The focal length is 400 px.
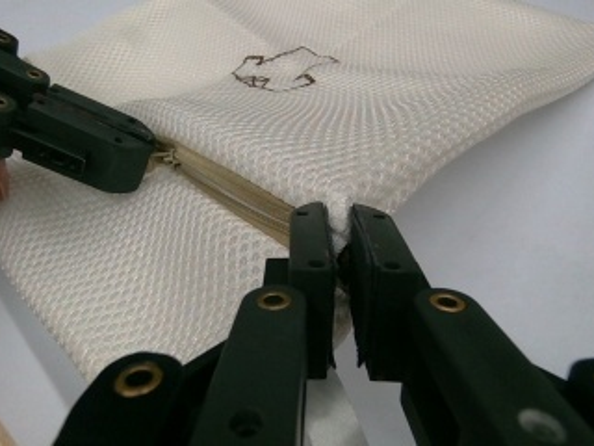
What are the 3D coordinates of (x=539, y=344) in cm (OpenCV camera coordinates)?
(9.1, 4.6, 15.0)

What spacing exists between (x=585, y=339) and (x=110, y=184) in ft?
0.610

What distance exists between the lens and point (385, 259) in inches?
3.07

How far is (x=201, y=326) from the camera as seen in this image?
113 mm

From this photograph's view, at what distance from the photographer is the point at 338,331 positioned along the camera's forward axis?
0.320 feet

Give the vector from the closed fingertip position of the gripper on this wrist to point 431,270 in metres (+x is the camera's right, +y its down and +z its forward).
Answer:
(0.046, 0.013, 0.057)

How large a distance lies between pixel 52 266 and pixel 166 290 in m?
0.061

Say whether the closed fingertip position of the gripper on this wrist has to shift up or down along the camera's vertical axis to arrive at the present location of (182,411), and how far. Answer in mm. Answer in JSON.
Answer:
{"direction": "down", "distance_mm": 21}

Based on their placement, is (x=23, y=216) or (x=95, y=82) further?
(x=95, y=82)

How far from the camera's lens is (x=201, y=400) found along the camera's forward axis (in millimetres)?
62

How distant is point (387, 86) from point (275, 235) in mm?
128

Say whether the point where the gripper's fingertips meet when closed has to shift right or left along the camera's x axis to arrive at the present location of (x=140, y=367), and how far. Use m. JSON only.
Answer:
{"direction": "left", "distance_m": 0.033}

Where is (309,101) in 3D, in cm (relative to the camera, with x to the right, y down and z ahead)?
(0.6, -6.1, 20.2)

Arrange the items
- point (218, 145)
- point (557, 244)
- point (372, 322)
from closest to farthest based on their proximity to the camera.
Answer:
point (372, 322)
point (218, 145)
point (557, 244)

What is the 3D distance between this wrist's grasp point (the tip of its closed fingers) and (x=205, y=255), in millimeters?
44

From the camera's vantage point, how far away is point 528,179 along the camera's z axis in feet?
0.645

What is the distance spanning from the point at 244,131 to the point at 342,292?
3.22 inches

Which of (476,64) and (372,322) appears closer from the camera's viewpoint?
(372,322)

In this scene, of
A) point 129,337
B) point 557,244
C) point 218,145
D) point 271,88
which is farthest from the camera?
point 271,88

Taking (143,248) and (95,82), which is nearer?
(143,248)

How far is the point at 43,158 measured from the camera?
0.131 meters

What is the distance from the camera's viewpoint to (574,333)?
0.498 ft

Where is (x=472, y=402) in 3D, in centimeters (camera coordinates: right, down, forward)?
(2.2, 2.2, 4.9)

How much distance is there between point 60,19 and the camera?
312mm

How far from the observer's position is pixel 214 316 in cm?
11.3

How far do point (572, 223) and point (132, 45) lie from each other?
27.2 centimetres
